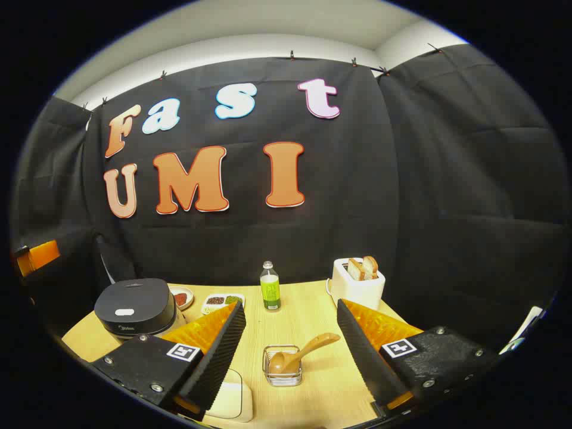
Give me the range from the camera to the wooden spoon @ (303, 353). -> 9.2 inches.
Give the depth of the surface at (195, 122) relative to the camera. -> 26.9 inches.
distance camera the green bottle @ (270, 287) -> 20.5 inches.
